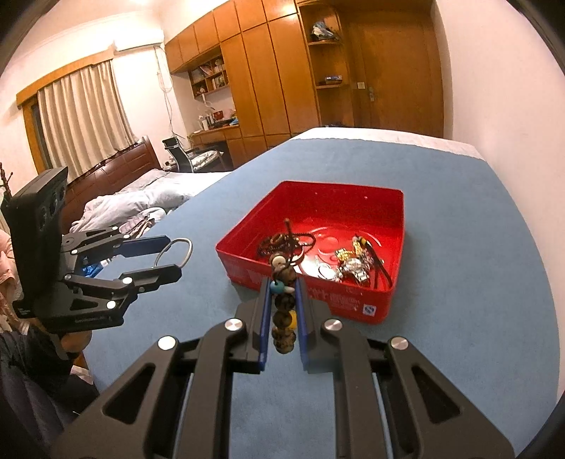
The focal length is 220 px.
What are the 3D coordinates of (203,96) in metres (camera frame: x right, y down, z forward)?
(-1.308, -2.203, 2.891)

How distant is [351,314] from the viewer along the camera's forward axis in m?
0.230

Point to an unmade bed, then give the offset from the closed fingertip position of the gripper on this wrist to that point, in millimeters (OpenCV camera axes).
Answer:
[148,198], offset (-972, -268, 1209)

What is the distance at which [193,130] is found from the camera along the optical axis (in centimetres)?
314.1

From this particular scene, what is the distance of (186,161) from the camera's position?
2215 mm

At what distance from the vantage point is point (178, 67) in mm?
2298

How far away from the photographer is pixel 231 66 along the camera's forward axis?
6.501 feet

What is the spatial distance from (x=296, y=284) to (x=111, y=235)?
0.210m

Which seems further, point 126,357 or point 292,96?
point 292,96

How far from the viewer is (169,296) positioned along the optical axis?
32.6 cm

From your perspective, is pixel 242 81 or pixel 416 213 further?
pixel 242 81

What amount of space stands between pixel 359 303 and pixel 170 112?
3.648 meters

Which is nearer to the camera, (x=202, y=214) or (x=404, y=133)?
(x=202, y=214)

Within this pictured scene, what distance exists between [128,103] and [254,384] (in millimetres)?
3413

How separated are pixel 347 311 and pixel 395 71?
8.535 ft

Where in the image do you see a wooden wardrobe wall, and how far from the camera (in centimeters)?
(268,67), 182.6 centimeters

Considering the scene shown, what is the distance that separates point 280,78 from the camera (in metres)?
1.867

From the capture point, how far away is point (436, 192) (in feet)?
1.433

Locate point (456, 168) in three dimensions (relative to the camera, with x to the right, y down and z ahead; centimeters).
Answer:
(57.8, -20.5, 53.0)
